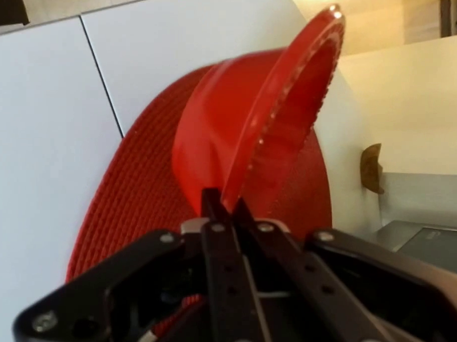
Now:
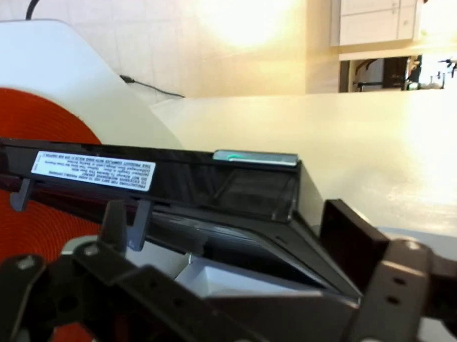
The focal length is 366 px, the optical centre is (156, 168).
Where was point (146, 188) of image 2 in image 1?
out of view
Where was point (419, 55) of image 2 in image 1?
out of view
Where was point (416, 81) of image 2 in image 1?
out of view
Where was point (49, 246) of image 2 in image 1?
hidden
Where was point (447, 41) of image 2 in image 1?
out of view
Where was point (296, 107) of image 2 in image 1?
[442, 54]
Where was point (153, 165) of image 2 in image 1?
out of view
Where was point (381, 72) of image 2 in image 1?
out of view
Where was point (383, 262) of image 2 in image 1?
on the gripper
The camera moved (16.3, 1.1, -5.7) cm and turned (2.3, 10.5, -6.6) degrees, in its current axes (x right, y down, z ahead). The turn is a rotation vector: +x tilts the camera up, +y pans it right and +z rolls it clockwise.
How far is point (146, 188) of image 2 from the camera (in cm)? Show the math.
Same point in image 1: out of view, so can't triangulate
Depth by eye ~ 18.7 cm
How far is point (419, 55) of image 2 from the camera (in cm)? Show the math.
Same point in image 1: out of view, so can't triangulate
Depth by eye ~ 376.5 cm
